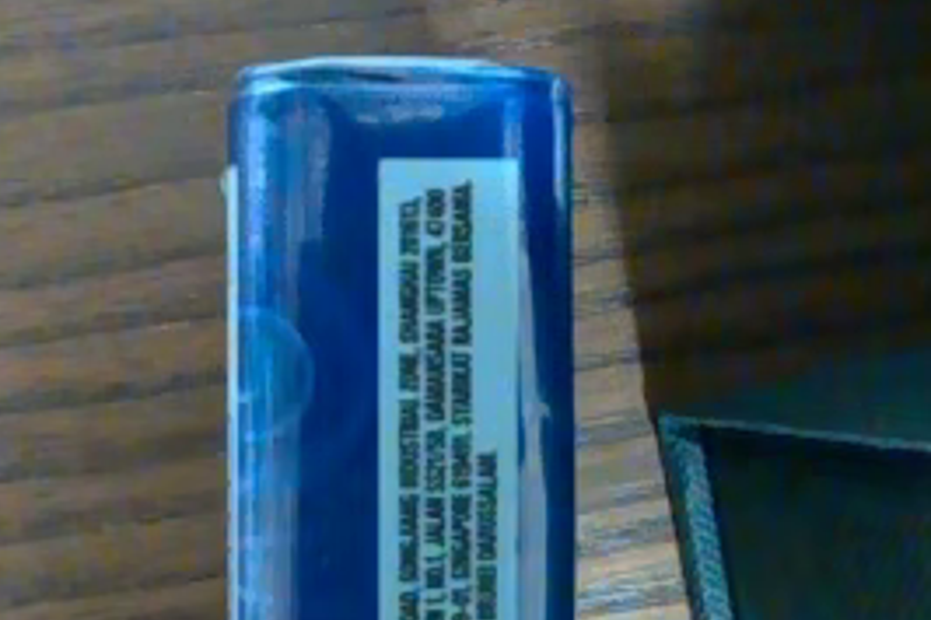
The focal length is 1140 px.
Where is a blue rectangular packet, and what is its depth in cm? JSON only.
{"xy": [397, 187], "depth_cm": 6.8}
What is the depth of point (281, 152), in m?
0.067
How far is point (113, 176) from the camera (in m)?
0.102
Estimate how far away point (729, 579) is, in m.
0.109
